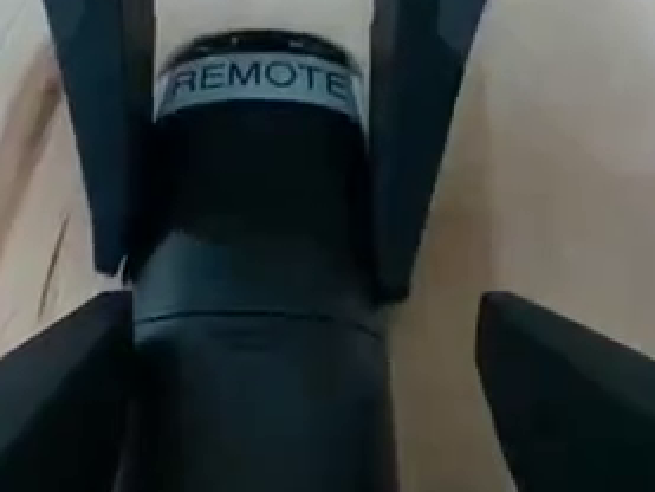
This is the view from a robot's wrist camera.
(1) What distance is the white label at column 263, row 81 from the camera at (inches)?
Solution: I'd say 5.1 in.
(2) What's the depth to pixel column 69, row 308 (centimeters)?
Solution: Estimated at 13.3 cm.
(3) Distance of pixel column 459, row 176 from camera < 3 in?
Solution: no
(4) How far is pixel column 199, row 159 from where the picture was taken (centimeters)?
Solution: Somewhere near 12.1 cm.
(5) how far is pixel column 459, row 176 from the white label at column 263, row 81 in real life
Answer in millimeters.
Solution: ~50 mm
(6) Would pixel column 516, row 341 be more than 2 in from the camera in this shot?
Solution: yes
